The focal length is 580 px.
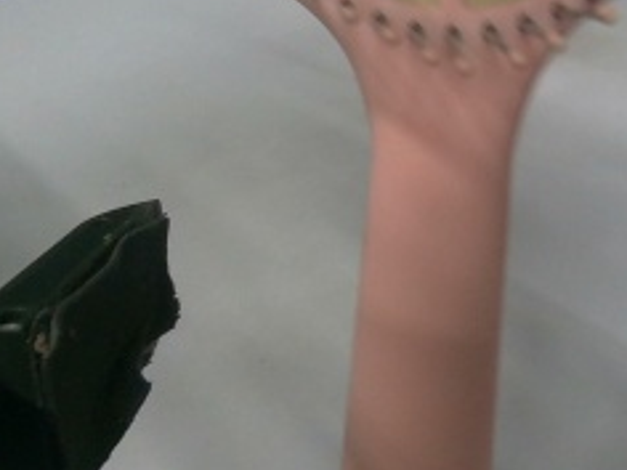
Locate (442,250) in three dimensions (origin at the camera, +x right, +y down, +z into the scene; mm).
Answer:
(21, 3, 92)

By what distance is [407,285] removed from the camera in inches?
3.72

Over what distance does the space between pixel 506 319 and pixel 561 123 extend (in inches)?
4.20

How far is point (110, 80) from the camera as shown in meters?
0.350

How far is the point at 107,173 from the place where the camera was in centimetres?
28.6

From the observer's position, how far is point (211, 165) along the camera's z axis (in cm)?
27.4

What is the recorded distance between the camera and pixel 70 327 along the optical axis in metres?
0.069

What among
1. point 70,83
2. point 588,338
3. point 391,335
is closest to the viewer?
point 391,335

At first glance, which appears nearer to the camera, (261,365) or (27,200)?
(261,365)

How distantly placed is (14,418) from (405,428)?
0.059 m

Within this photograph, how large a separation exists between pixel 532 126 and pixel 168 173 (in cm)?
16.9

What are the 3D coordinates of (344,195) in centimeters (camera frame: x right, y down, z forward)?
(1.3, -1.7, 24.2)

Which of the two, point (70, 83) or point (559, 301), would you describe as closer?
point (559, 301)

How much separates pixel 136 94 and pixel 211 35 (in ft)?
0.220

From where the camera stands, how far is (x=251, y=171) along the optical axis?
0.870ft

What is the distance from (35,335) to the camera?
6.4cm

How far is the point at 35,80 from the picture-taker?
368 mm

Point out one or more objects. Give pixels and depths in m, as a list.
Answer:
- handle (437,282): 0.093 m
